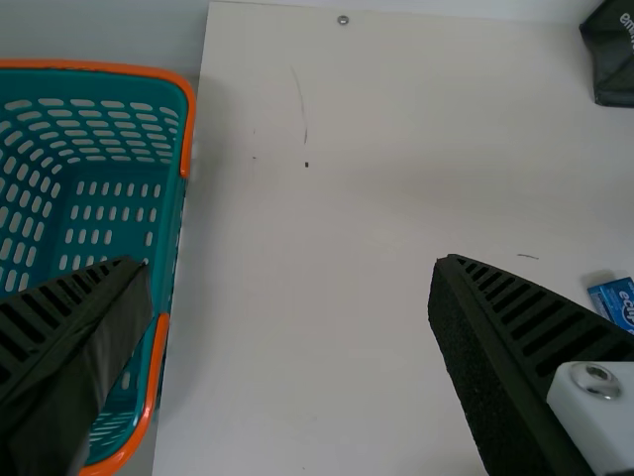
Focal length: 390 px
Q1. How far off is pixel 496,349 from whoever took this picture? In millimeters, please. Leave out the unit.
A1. 78

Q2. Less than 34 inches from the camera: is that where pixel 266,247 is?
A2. Yes

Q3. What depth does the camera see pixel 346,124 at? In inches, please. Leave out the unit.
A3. 17.6

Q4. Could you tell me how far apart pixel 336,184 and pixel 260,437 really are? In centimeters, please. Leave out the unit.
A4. 25.8

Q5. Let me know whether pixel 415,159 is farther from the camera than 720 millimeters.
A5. No

